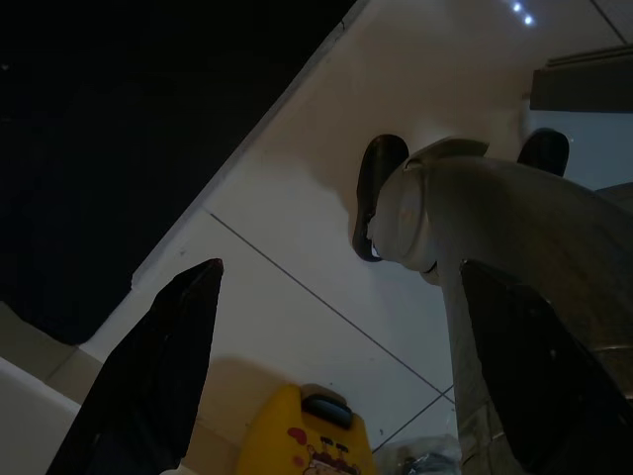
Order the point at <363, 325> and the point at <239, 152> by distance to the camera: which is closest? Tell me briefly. The point at <239, 152>, I think.
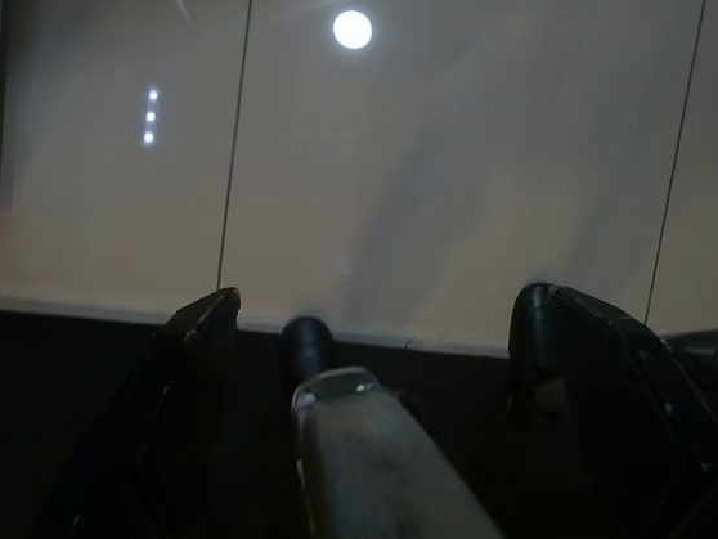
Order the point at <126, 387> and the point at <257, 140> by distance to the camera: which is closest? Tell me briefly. The point at <126, 387>, I think.
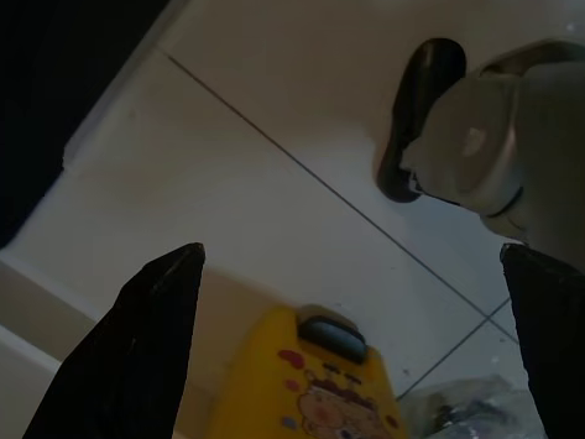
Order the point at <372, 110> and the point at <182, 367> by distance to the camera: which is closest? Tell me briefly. The point at <182, 367>, I think.
